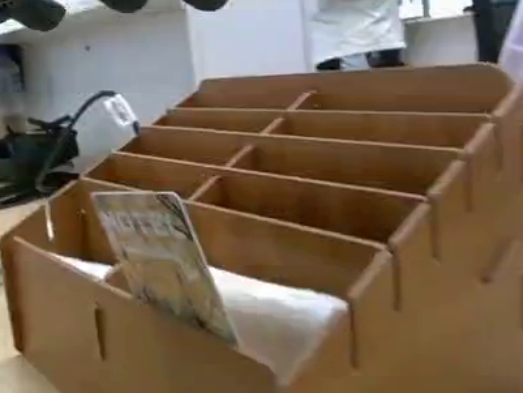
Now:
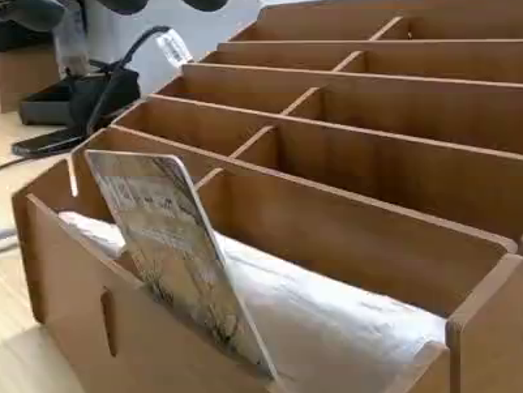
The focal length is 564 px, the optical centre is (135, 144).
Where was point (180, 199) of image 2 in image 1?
[175, 221]
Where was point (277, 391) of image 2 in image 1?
[239, 349]
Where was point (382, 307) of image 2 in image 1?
[305, 296]
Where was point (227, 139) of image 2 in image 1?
[183, 186]
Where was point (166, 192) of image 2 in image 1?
[163, 218]
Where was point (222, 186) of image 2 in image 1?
hidden
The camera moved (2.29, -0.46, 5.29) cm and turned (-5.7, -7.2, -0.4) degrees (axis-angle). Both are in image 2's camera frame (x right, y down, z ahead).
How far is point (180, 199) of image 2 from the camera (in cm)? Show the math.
Match in image 1: (175, 221)
Lens distortion: small
With the camera's turn undone = (175, 221) rotated by (5.7, 7.2, 0.4) degrees = (246, 166)
Shift in x = 246 - 180 = 66 px
Pixels from centre = 246 - 135 = 111 px
Depth = (focal length * move right - pixels from centre * move ahead) / shift = (564 * 2.29 - 111 * 5.29) / 66 = (1291.56 - 587.19) / 66 = 704.37 / 66 = 10.7 cm
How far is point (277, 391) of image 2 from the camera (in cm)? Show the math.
Match in image 1: (239, 349)
Lens distortion: small
With the camera's turn undone = (239, 349) rotated by (5.7, 7.2, 0.4) degrees = (309, 294)
Shift in y = 294 - 391 = -97 px
Pixels from centre = 294 - 144 = 150 px
Depth = (focal length * move down - pixels from centre * move ahead) / shift = (564 * (-0.46) - 150 * 5.29) / (-97) = (-259.44 - 793.5) / (-97) = -1052.94 / (-97) = 10.9 cm
